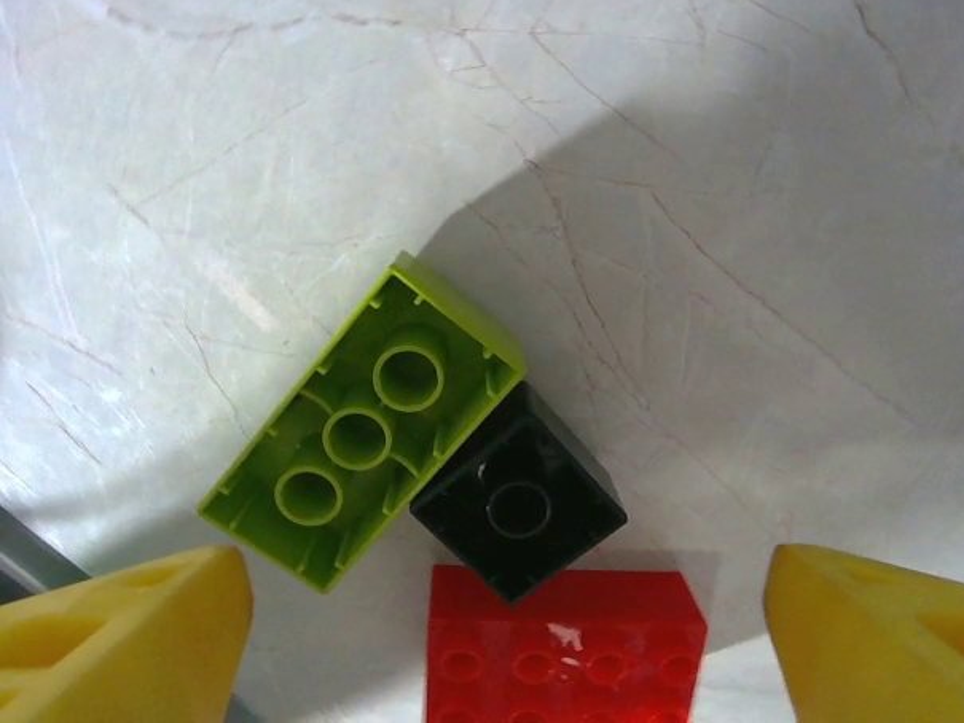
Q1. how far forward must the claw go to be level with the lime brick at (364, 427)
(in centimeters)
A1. 3.8cm.

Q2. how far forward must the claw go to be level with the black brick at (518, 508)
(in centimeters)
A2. 3.1cm.

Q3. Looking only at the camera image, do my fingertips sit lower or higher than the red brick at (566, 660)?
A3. Higher.

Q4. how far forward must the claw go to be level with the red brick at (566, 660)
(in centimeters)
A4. 2.6cm.

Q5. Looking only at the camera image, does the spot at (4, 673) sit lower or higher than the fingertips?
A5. Lower.

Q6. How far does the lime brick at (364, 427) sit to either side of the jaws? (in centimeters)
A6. Left by 2.8cm.

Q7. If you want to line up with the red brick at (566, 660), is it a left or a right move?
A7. Right.

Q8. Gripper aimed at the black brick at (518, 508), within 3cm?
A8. Yes.

